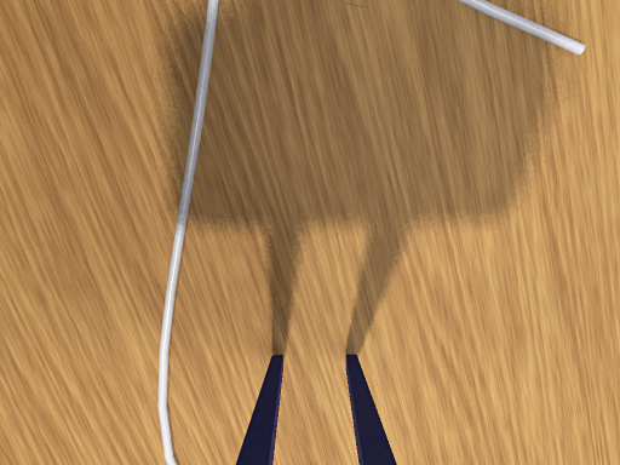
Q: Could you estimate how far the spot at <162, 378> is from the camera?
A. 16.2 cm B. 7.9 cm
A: A. 16.2 cm
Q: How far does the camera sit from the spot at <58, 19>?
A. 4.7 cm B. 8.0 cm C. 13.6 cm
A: C. 13.6 cm
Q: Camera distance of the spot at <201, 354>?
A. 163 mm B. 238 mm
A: A. 163 mm
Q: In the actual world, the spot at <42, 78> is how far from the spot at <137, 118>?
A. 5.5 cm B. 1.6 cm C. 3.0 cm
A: C. 3.0 cm
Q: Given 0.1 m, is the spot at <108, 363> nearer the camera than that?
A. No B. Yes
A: A. No
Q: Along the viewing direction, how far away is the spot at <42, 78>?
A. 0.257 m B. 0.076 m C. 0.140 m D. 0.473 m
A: C. 0.140 m
